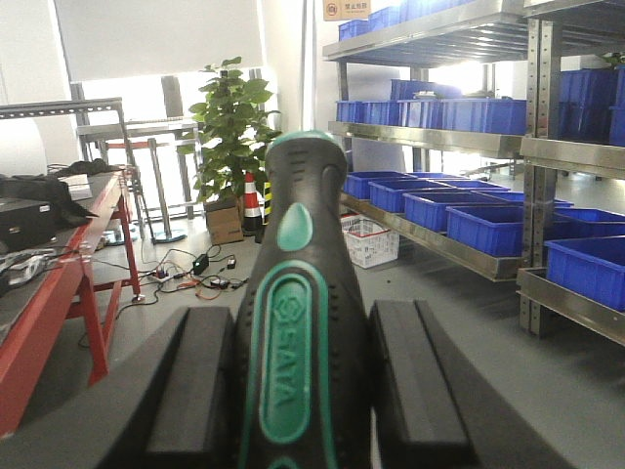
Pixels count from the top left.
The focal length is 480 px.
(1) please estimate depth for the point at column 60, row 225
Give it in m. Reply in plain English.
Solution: About 1.59 metres from the camera.
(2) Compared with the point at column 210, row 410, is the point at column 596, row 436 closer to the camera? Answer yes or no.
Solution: No
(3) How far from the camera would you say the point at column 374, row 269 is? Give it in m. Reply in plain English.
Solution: I'd say 3.08 metres.
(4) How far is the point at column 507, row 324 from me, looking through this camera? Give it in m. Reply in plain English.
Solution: Estimated at 2.26 metres.
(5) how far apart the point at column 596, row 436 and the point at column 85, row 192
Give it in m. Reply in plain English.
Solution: The distance is about 2.13 metres.
